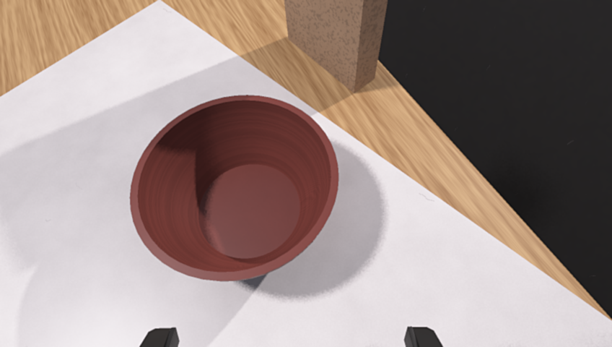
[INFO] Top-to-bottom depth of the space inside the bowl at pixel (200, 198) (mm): 46 mm
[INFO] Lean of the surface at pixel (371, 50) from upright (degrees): 0 degrees
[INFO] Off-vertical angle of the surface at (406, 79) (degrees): 0 degrees
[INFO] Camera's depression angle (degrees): 61 degrees
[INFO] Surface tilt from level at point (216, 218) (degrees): 0 degrees
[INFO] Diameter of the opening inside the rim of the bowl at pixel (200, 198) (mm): 109 mm
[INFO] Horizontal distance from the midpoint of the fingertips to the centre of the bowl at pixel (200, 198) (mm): 97 mm
